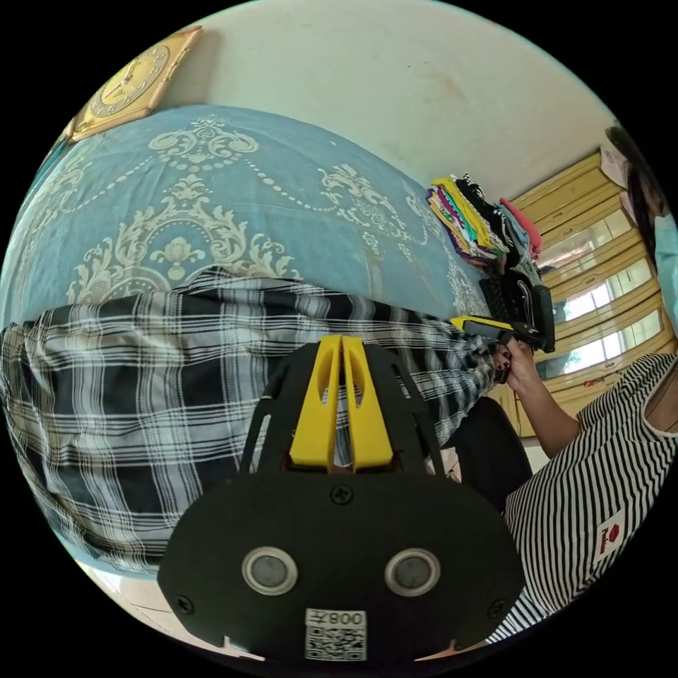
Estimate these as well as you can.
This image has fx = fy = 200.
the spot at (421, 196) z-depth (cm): 85.8
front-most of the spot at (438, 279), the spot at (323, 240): spot at (323, 240)
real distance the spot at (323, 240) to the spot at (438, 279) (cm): 42.6
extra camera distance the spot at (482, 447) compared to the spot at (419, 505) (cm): 40.9
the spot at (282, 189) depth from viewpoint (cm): 33.4
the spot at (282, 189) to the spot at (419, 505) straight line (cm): 49.6
